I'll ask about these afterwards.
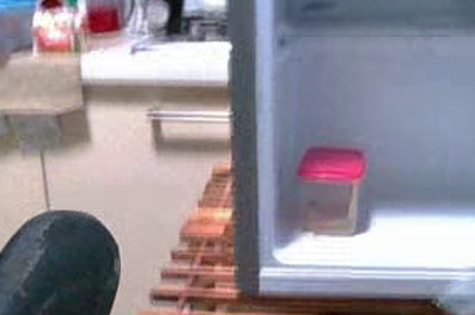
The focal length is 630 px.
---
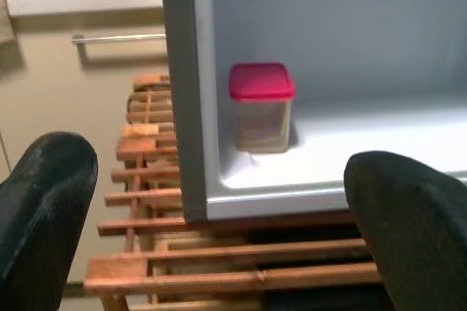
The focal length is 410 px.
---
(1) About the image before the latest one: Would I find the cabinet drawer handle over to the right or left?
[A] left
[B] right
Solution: A
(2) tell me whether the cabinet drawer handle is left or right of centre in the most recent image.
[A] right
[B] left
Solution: B
